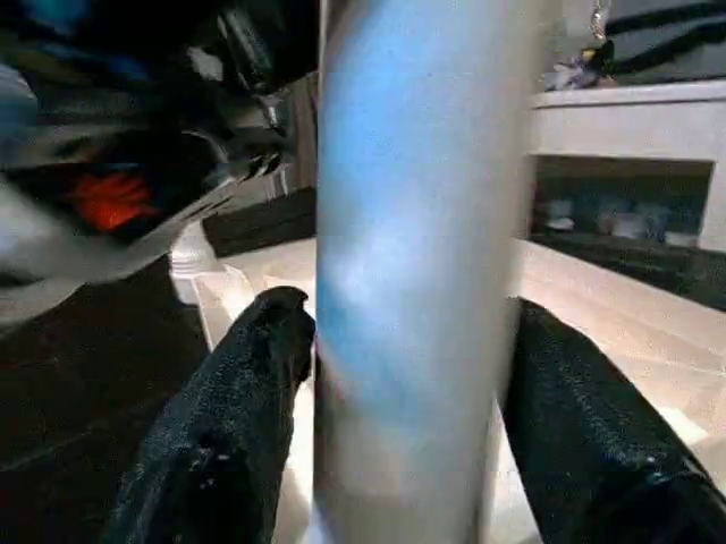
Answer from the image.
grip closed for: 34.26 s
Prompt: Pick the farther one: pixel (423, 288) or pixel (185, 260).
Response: Pixel (185, 260)

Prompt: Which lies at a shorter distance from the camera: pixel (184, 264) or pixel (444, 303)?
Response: Pixel (444, 303)

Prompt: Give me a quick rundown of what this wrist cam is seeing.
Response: A tall, pale cylinder-like object stands upright between the two gripper fingers and fills the middle of the view. Behind it there's a pale, shiny surface, a white unit with a dark opening on the right, and dark clutter with a bright patch on the left. The image is quite blurry.

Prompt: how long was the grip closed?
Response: 34.26 s

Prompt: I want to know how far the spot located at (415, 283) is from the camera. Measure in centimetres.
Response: 8.1 cm

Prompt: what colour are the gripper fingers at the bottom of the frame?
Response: The gripper fingers are black.

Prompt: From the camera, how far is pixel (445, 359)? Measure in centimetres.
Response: 8.3 cm

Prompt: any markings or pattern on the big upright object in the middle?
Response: It has blurry light blue patches on a pale whitish-grey surface.

